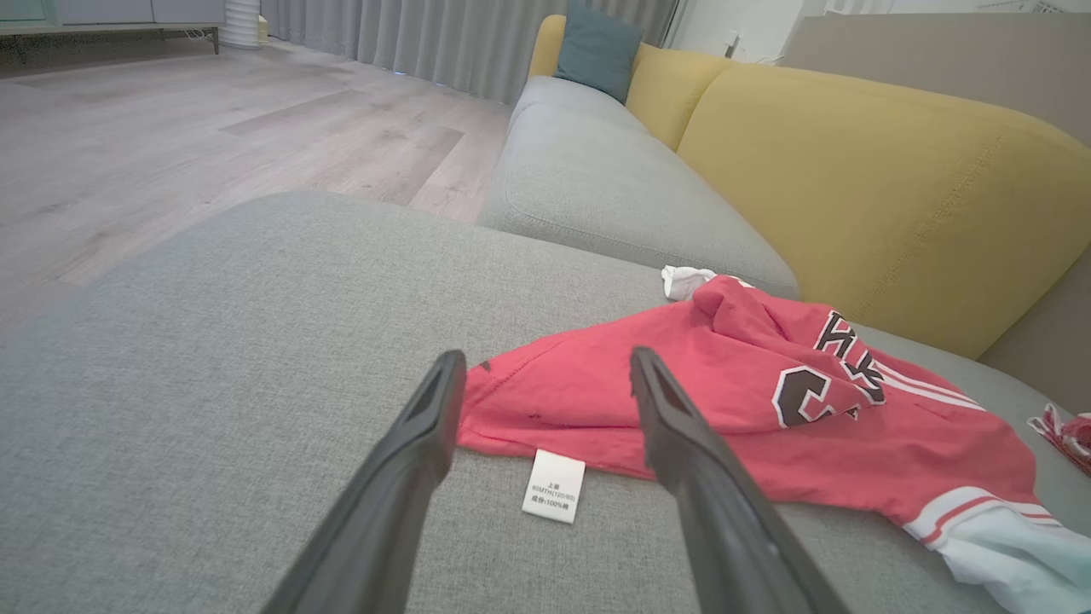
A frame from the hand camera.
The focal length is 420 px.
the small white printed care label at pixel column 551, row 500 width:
1.0 inches
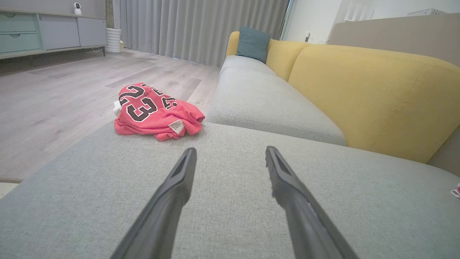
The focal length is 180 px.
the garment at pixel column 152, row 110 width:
6.5 inches
